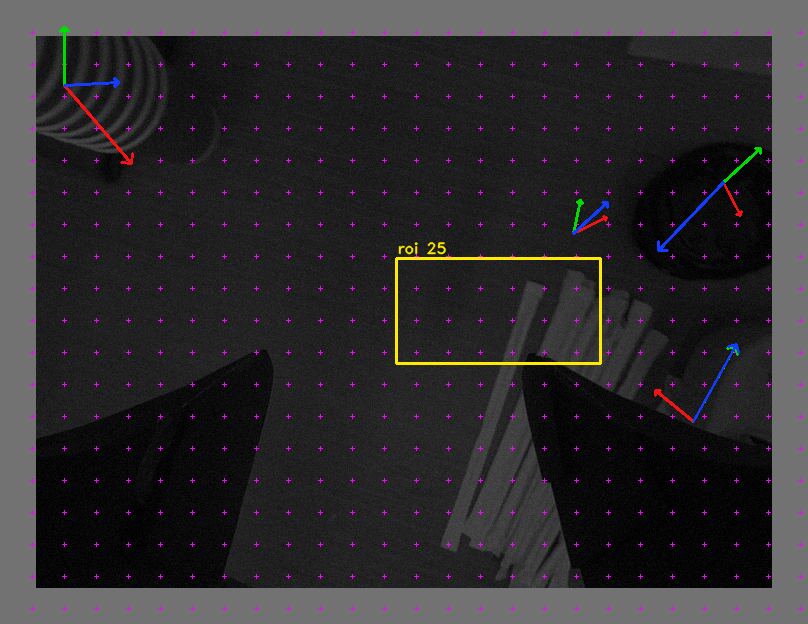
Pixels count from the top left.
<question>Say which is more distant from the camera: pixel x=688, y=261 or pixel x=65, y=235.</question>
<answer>Pixel x=65, y=235</answer>
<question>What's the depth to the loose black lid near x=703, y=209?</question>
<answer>About 31.0 cm</answer>
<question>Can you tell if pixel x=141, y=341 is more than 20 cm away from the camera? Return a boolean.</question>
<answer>True</answer>
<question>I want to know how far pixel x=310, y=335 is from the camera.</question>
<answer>About 39.8 cm</answer>
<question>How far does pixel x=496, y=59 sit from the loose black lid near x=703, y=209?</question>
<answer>About 19.5 cm</answer>
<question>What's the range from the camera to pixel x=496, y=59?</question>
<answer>About 36.1 cm</answer>
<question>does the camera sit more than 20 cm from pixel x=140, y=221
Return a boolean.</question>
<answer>True</answer>
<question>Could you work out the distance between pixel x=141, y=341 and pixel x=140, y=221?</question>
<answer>About 11.2 cm</answer>
